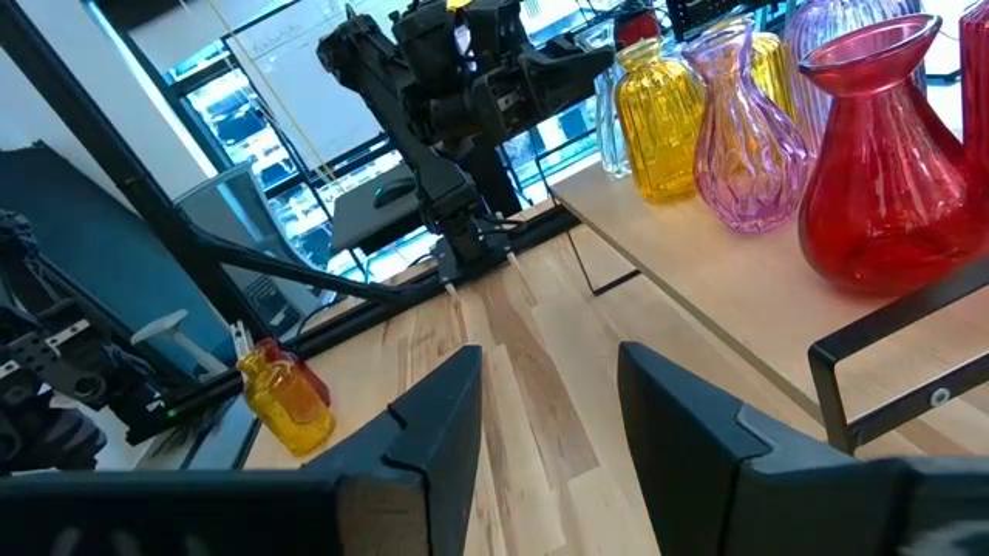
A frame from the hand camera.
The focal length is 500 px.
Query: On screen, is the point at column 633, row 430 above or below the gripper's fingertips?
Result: below
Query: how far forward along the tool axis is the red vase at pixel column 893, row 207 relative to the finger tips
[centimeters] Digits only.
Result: 9.1
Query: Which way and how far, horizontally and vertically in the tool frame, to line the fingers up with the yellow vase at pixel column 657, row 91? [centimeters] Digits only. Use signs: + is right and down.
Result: [+9.5, -5.6]
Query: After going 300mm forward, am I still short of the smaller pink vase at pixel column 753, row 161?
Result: no
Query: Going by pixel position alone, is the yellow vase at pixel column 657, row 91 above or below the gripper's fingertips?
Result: above
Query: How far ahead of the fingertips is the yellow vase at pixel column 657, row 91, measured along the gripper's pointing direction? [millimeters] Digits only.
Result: 277
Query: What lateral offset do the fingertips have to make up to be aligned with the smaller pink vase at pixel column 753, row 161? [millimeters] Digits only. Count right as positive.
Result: +125
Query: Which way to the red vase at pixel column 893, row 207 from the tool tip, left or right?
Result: right
